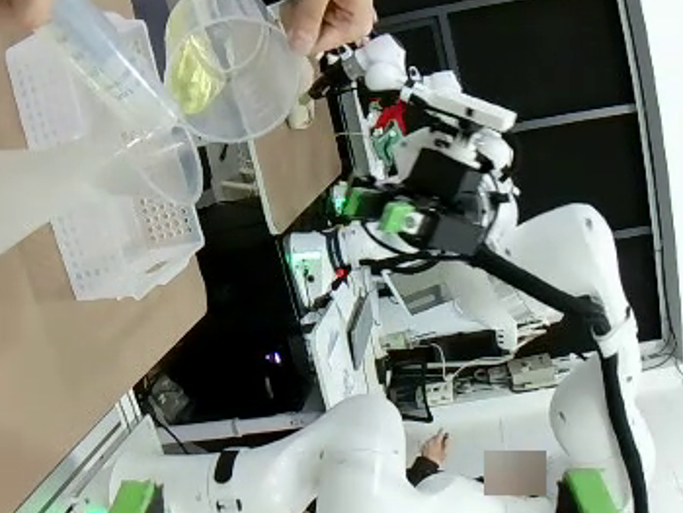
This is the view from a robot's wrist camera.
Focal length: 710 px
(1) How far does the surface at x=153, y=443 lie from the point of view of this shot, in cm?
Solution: Roughly 100.2 centimeters.
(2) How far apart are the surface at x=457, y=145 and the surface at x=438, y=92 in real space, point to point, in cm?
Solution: I'd say 5.3 centimeters.
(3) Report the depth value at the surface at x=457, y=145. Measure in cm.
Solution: I'd say 64.6 centimeters.
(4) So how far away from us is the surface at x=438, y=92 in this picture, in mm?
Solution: It's 629 millimeters away.
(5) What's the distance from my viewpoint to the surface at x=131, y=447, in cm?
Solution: Roughly 94.7 centimeters.
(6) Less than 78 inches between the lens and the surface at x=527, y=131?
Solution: Nope.
